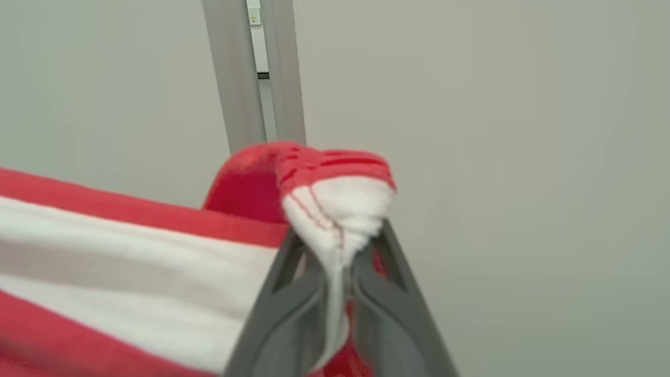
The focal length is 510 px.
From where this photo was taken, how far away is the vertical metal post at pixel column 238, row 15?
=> 46.1 cm
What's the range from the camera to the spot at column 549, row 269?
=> 51.8 cm
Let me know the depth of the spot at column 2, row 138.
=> 56.0 cm
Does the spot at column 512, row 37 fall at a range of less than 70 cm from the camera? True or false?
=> True
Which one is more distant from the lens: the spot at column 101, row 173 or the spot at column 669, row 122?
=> The spot at column 101, row 173
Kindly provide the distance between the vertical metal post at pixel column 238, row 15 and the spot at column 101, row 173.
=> 24.2 cm
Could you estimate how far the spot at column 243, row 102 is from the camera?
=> 49.7 cm
